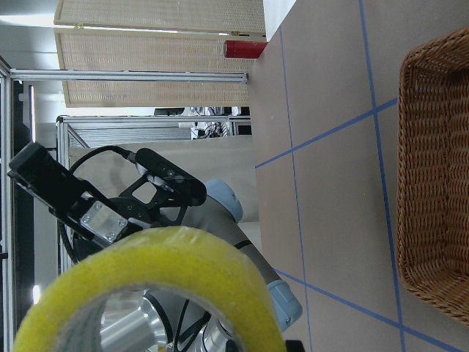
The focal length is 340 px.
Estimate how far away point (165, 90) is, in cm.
187.8
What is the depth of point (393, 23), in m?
0.584
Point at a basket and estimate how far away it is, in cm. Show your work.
Pixel: (437, 182)
Endpoints: (432, 41), (432, 305)
Size in the image = 305 - 41 = 264 px
True size ~ 34.3 cm
Distance = focal length * true size / size in the image = 340 * 34.3 / 264 = 44.2 cm
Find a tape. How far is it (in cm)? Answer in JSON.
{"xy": [147, 284], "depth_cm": 10.1}
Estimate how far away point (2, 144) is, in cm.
120.2
